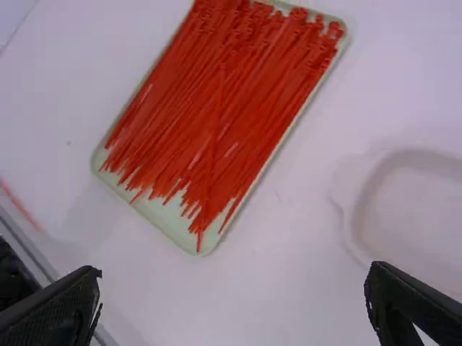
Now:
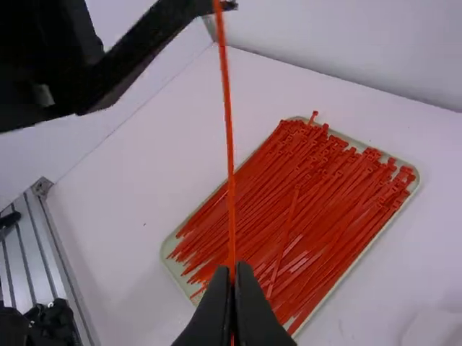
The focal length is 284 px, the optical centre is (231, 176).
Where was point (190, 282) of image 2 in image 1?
[128, 188]
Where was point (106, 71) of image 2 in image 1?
moved
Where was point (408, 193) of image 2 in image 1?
[336, 51]
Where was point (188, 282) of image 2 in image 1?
[127, 189]
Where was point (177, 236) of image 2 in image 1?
[106, 147]
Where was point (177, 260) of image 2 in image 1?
[111, 170]
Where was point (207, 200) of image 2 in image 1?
[130, 101]
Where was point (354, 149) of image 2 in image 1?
[279, 13]
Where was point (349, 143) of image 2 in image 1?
[274, 6]
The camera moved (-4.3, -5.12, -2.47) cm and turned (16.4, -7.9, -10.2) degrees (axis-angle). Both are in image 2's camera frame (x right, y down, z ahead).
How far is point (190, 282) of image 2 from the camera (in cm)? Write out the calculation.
Match in image 1: (128, 188)
Lens distortion: small
Corrected for the turn = (128, 188) rotated by (-16.4, 7.9, 10.2) degrees = (159, 255)
Shift in x = 159 - 190 = -31 px
Pixels from centre = 159 - 231 = -72 px
Depth = (focal length * move right - pixels from centre * move ahead) / shift = (284 * (-4.3) - (-72) * (-2.47)) / (-31) = (-1221.2 - 177.84) / (-31) = -1399.04 / (-31) = 45.1 cm
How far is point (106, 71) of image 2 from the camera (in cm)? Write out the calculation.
Match in image 1: it moved, so can't triangulate
Estimated depth: about 10.3 cm
